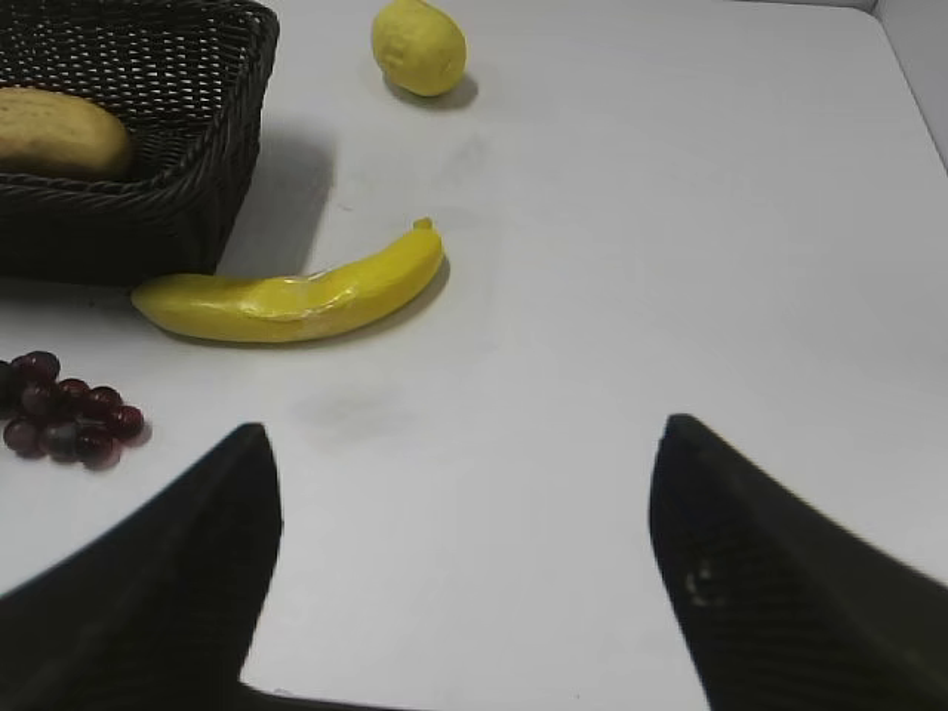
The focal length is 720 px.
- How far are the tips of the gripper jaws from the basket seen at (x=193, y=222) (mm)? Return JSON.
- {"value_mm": 310}
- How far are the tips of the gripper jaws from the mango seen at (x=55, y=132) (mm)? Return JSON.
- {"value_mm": 403}
